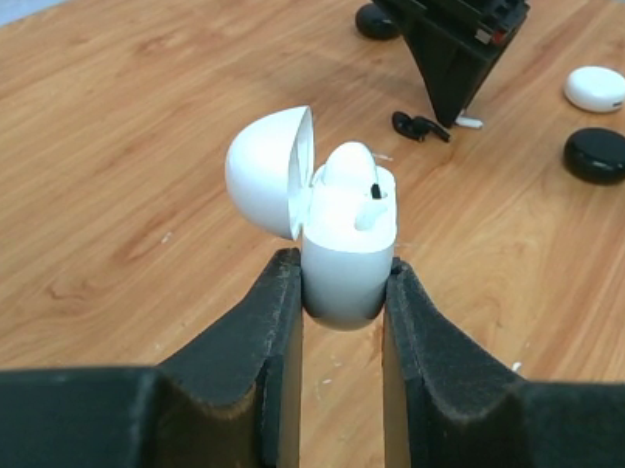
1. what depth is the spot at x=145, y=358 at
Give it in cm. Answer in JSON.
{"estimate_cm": 32.1}
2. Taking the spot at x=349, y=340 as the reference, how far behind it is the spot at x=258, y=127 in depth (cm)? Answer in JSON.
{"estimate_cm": 4.0}
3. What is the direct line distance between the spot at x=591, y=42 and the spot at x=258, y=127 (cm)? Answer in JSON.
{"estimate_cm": 52.0}
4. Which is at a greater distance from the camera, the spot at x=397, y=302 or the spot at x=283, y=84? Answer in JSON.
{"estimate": "spot at x=283, y=84"}
